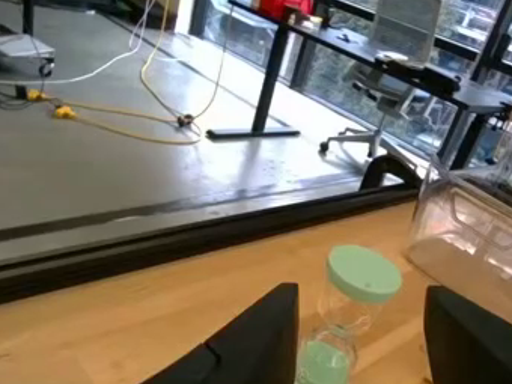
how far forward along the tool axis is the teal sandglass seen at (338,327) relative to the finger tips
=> 0.152 m
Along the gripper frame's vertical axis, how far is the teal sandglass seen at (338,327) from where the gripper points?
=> down: 0.102 m
